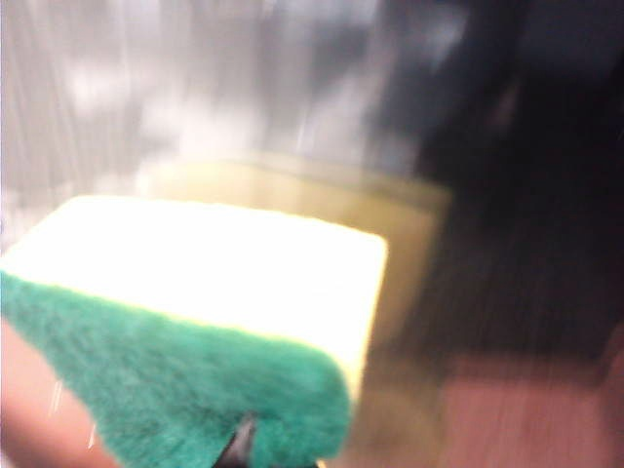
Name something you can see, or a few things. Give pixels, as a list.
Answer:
- sponge (215, 292)

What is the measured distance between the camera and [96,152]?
535mm

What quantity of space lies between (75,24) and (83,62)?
0.039 meters

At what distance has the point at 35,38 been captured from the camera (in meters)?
0.486

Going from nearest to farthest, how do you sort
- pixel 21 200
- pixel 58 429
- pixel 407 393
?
1. pixel 58 429
2. pixel 407 393
3. pixel 21 200

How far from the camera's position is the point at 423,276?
47.8cm

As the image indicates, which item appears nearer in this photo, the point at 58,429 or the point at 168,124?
the point at 58,429

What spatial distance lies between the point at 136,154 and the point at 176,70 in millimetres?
115

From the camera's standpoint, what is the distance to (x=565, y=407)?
0.458 m

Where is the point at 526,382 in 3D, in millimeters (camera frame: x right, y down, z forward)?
(224, 161, 479)

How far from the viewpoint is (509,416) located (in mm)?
439

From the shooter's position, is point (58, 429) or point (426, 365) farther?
point (426, 365)

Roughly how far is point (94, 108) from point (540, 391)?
586 millimetres

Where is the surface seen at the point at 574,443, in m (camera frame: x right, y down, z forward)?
(0.244, 0.200, 0.422)

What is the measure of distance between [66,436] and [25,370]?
0.093 m

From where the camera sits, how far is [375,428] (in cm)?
41.2

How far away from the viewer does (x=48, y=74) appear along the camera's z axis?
505 millimetres

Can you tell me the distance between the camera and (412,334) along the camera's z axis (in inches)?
19.48
